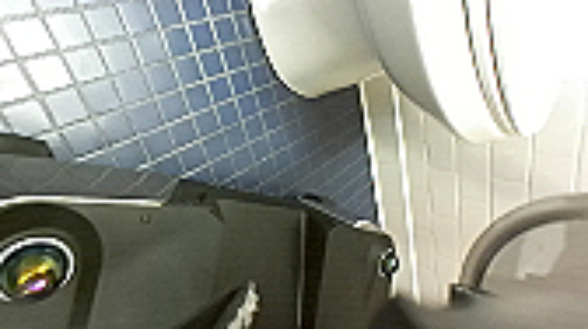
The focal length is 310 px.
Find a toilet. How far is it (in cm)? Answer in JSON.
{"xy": [467, 54], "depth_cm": 37.2}
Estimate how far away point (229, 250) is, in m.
0.423
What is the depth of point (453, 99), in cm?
42.4
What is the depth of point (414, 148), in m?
0.901
